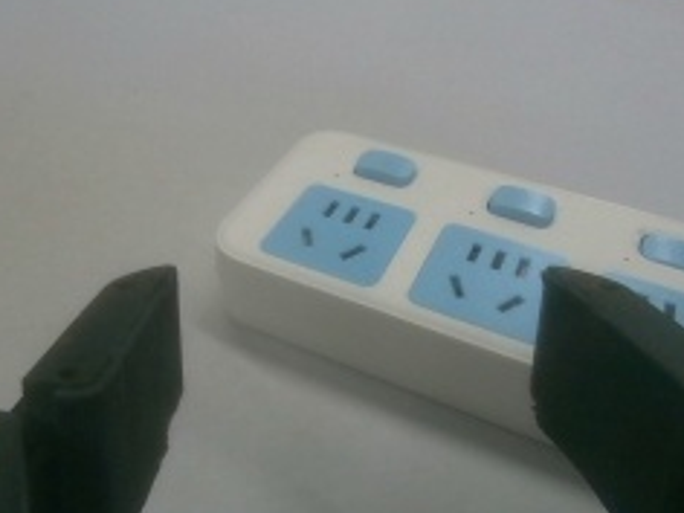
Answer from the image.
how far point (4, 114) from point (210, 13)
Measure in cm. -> 13.2 centimeters
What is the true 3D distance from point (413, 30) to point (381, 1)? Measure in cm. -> 4.0 centimeters
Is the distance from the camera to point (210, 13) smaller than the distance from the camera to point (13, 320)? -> nope
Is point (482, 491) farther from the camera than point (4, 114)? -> nope
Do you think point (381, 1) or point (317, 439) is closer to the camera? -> point (317, 439)
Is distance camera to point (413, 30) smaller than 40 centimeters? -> yep
